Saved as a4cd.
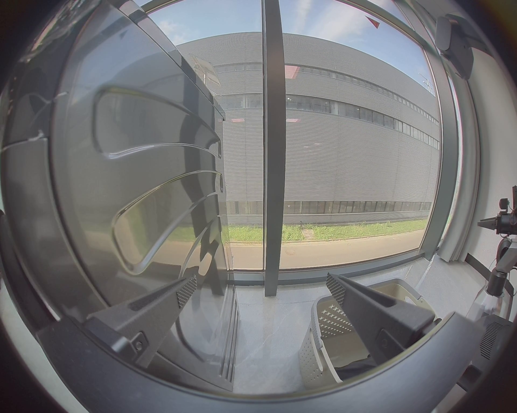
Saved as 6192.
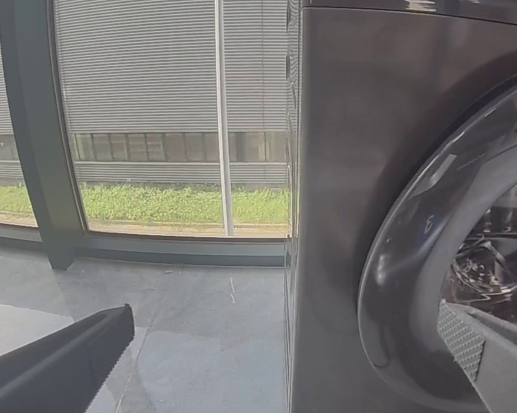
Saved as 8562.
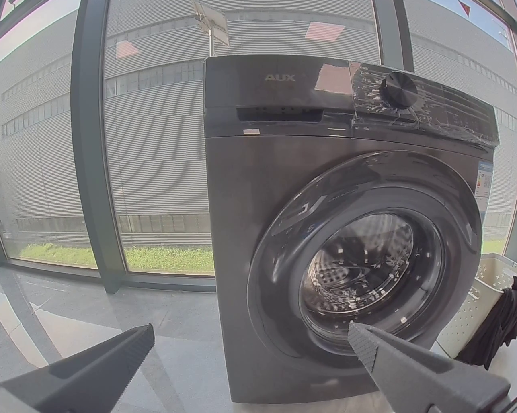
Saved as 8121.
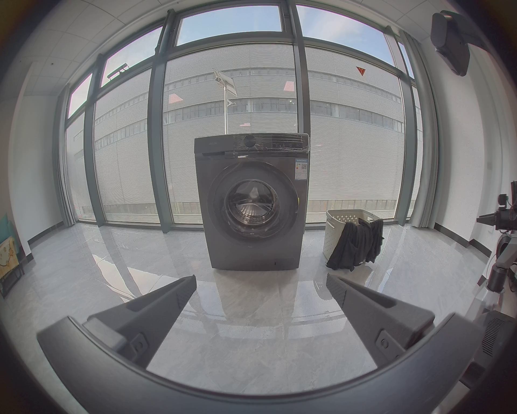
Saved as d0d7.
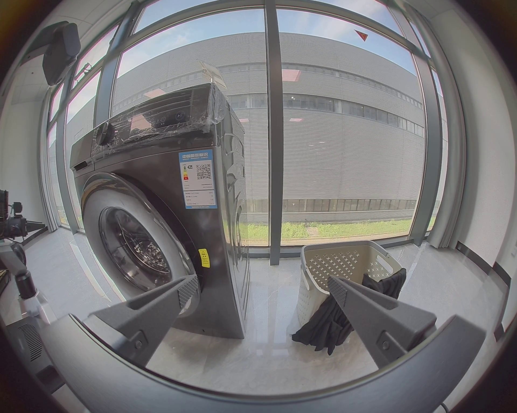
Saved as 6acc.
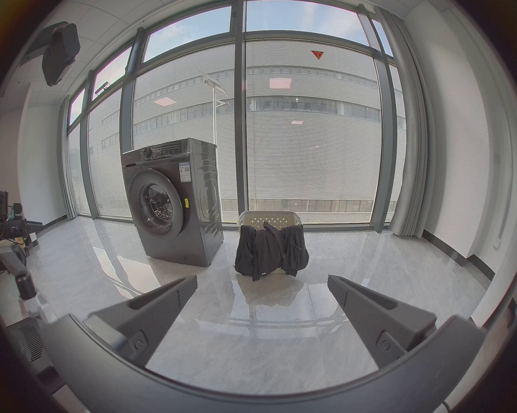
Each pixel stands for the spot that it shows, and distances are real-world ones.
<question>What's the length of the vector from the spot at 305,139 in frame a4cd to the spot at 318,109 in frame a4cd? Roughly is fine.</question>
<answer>Close to 19 cm.</answer>
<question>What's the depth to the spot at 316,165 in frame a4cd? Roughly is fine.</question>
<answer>About 71 cm from the camera.</answer>
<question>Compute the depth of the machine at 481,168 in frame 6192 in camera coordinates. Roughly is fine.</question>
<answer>The camera is 23 cm from the machine at 481,168 in frame 6192.</answer>
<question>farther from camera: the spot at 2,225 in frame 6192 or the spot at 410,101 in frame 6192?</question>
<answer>the spot at 2,225 in frame 6192</answer>
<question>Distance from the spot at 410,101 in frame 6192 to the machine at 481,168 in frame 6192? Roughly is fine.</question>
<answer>Around 8 cm, point to point.</answer>
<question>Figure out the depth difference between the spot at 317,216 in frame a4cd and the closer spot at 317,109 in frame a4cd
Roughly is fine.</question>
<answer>Roughly 19 cm farther from the camera.</answer>
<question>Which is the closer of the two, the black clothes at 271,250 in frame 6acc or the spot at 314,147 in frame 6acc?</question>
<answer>The black clothes at 271,250 in frame 6acc is the nearer one.</answer>
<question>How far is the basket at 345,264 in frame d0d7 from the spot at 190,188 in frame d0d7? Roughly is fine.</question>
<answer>Best guess: 68 cm.</answer>
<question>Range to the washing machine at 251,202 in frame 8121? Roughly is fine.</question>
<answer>Estimated at 70 cm.</answer>
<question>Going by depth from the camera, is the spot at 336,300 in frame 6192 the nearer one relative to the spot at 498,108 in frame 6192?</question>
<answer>no</answer>
